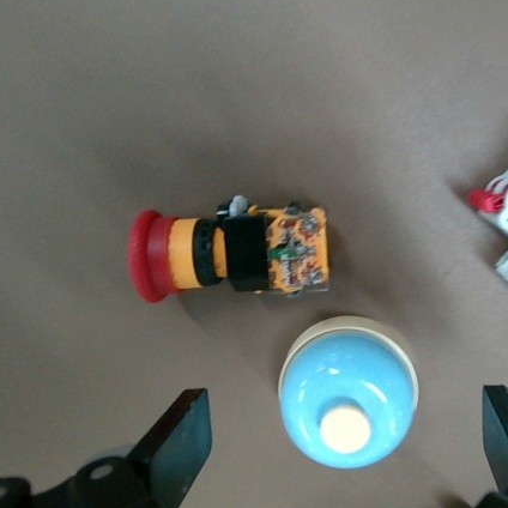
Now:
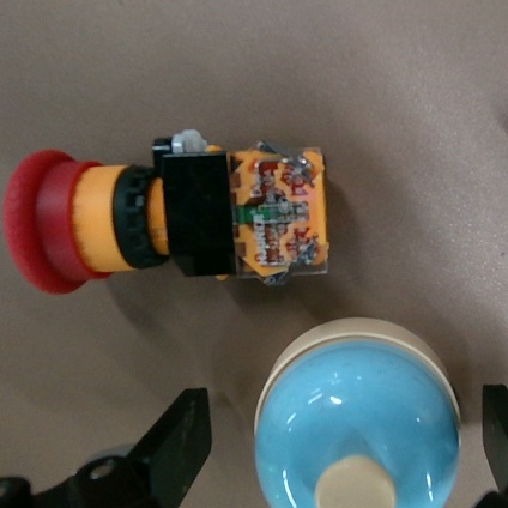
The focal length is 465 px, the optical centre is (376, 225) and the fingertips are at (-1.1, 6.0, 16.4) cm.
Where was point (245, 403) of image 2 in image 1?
[271, 374]
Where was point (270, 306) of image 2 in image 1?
[289, 308]
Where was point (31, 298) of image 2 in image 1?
[129, 305]
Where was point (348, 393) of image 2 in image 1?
[342, 366]
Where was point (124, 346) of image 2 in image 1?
[188, 335]
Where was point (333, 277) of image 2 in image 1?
[332, 289]
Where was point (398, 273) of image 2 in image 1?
[376, 286]
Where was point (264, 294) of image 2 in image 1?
[285, 301]
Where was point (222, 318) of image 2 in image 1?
[256, 316]
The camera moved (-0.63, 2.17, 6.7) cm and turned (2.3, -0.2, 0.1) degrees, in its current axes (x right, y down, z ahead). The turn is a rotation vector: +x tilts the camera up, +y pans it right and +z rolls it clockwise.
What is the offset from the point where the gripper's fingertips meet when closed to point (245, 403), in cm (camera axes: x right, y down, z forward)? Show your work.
In image 1: (271, 374)
Lens distortion: small
Without the rotation = (271, 374) rotated by (-2.3, 0.2, -0.1) degrees = (272, 395)
Disparity in x = 272 - 245 = 27 px
Pixels from centre = 272 - 376 = -104 px
Depth = (focal length · move right - pixels from centre · move ahead) / disparity = (465 · (-0.63) - (-104) · 6.7) / 27 = (-292.95 - (-696.8)) / 27 = 403.85 / 27 = 15.0 cm
Right of the camera = (x - centre x) · depth / focal length = (245 - 376) · 15.0 / 465 = -4.2 cm
Down from the camera = (y - centre y) · depth / focal length = (403 - 225) · 15.0 / 465 = 5.7 cm
Offset = (right, down, depth) - fingertips = (-4.2, 5.7, 15.0) - (-1.1, 6.0, 16.4) = (-3.1, -0.3, -1.4) cm
Between the fingers? maybe
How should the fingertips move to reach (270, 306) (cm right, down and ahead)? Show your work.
In image 1: (289, 308)
Lens distortion: small
Without the rotation = (289, 308) rotated by (-2.3, 0.2, -0.1) degrees = (290, 328)
Disparity in y = 328 - 306 = 22 px
Pixels from centre = 328 - 225 = 103 px
Depth = (focal length · move down - pixels from centre · move ahead) / disparity = (465 · 2.17 - 103 · 6.7) / 22 = (1009.05 - 690.1) / 22 = 318.95 / 22 = 14.5 cm
Right of the camera = (x - centre x) · depth / focal length = (270 - 376) · 14.5 / 465 = -3.3 cm
Down from the camera = (y - centre y) · depth / focal length = (306 - 225) · 14.5 / 465 = 2.5 cm
Offset = (right, down, depth) - fingertips = (-3.3, 2.5, 14.5) - (-1.1, 6.0, 16.4) = (-2.2, -3.5, -1.9) cm
Between the fingers? no
